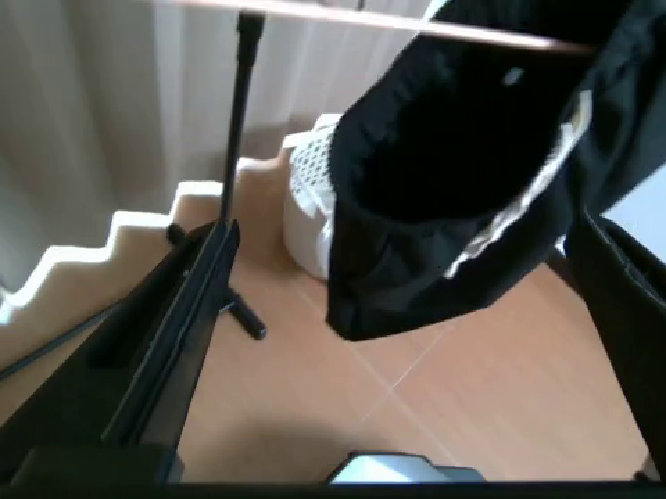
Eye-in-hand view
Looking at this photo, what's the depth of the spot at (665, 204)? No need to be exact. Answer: Approx. 1250 millimetres
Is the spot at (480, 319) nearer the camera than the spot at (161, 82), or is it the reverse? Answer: The spot at (161, 82)
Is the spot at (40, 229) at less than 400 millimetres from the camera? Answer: No
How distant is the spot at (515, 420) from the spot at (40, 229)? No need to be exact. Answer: Approx. 1252 millimetres
